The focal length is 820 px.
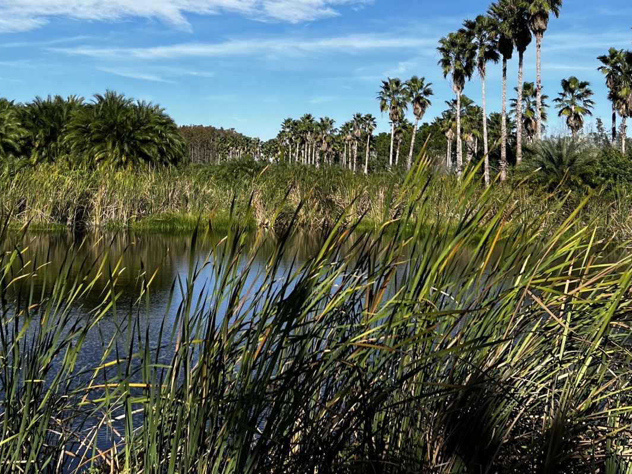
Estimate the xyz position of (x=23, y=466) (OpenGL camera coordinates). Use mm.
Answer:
(-1123, -882, -3080)

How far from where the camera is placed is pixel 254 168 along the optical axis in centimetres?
3210

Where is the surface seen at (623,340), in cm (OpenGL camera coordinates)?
(124, -42, -344)

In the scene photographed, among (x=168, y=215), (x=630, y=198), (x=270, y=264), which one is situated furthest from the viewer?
(x=168, y=215)

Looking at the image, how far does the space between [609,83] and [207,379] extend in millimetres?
53531

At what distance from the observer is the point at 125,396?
2468 millimetres

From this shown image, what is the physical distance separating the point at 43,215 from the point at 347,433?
20959 millimetres

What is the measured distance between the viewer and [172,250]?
18879 mm

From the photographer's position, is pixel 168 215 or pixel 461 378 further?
pixel 168 215

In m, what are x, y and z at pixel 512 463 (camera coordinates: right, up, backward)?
(0.72, -0.84, -3.12)

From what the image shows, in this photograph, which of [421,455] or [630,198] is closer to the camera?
[421,455]

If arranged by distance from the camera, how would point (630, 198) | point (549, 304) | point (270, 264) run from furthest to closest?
point (630, 198) > point (549, 304) > point (270, 264)

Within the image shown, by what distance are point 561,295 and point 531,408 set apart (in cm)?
58

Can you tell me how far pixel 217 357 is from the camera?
8.11ft

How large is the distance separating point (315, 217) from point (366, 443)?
19.8 metres

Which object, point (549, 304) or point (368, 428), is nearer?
point (368, 428)

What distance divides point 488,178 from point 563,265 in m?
32.9

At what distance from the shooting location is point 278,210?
2603mm

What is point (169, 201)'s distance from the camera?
2607cm

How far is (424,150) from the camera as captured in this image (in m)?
2.40

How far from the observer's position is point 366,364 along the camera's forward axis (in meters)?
2.79

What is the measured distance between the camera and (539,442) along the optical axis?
300 centimetres

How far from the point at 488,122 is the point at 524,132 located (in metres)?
3.24
